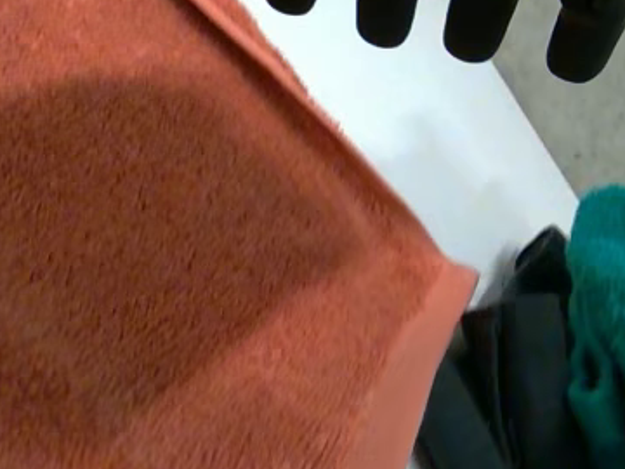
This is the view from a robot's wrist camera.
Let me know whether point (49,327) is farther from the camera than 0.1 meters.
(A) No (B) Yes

(B) Yes

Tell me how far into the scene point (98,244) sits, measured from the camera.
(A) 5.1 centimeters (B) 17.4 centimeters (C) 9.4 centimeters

(B) 17.4 centimeters

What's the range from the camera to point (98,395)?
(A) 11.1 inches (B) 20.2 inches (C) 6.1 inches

(C) 6.1 inches

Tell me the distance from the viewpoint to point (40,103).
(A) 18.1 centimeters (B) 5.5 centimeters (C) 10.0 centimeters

(A) 18.1 centimeters

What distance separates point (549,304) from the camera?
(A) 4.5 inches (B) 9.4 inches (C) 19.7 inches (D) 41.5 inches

(B) 9.4 inches

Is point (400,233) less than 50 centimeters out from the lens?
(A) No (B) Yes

(B) Yes

